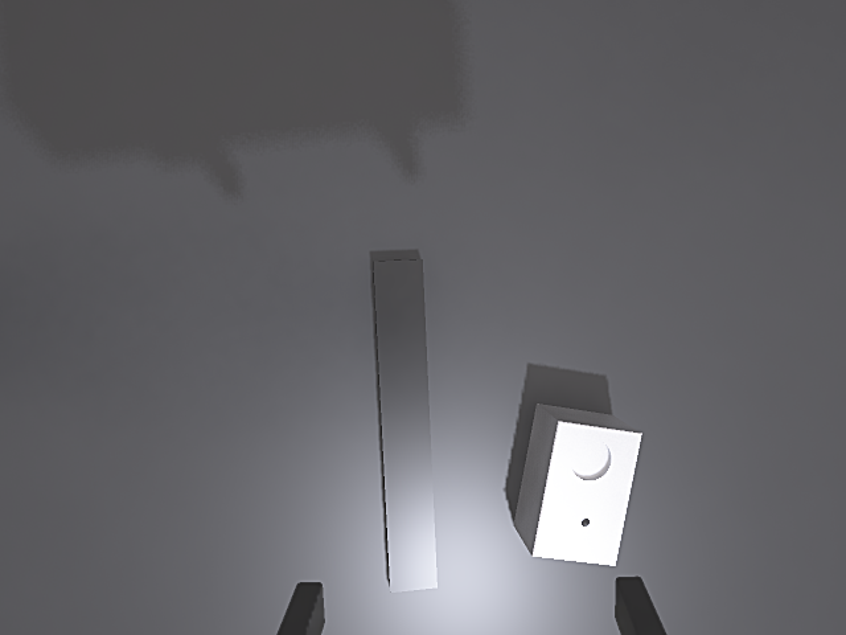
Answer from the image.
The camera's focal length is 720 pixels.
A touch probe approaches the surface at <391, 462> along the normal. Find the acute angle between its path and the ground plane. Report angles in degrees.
90°
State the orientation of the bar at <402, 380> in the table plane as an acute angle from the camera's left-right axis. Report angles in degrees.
87°
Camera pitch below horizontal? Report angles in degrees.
82°
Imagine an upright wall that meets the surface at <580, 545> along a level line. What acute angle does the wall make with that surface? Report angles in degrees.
90°
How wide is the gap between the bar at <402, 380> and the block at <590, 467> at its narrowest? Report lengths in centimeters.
4 centimeters
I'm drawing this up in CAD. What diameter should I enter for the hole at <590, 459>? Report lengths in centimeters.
2 centimeters
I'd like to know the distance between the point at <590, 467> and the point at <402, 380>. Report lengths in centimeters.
10 centimeters
